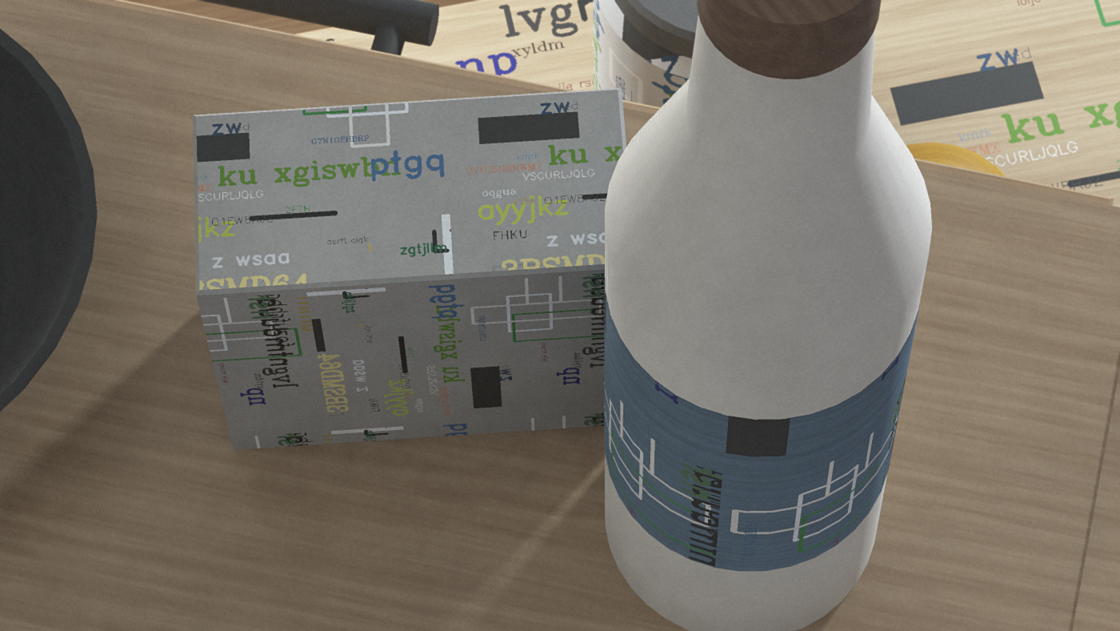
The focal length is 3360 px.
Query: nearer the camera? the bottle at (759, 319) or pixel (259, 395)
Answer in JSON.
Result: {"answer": "bottle at (759, 319)"}
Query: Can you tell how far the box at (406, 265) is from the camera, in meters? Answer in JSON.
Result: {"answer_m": 0.680}
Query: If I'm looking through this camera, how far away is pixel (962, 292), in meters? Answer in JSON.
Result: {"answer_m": 0.763}
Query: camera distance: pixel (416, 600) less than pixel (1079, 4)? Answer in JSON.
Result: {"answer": true}
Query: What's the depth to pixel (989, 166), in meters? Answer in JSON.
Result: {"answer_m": 1.142}
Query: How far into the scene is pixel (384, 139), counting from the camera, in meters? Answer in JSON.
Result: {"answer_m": 0.693}
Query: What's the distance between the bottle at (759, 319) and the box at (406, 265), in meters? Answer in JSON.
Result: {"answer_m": 0.108}
